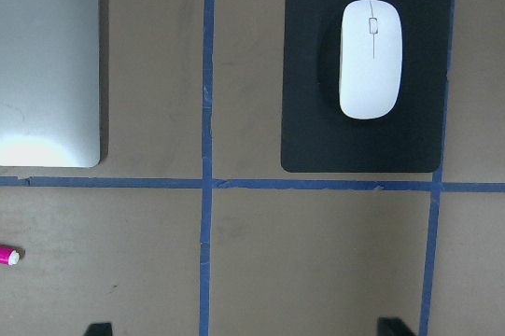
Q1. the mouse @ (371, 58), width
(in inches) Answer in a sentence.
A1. To fit around the mouse @ (371, 58), the fingers should spread 2.3 in.

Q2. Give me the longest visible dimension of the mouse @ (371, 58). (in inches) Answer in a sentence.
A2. At its longest, the mouse @ (371, 58) measures roughly 4.3 in.

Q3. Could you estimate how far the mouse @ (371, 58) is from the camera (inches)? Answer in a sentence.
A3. The estimated depth of the mouse @ (371, 58) from the camera is 15.8 in.

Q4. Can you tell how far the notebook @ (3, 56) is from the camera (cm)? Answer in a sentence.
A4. The notebook @ (3, 56) appears at a camera distance of 41.4 cm.

